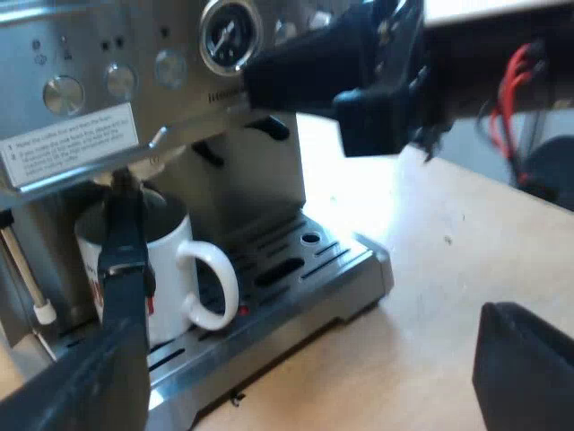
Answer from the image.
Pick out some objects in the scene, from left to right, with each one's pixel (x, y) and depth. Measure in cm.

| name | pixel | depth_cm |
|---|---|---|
| silver espresso machine | [91, 89] | 27.2 |
| white mug | [172, 250] | 38.3 |

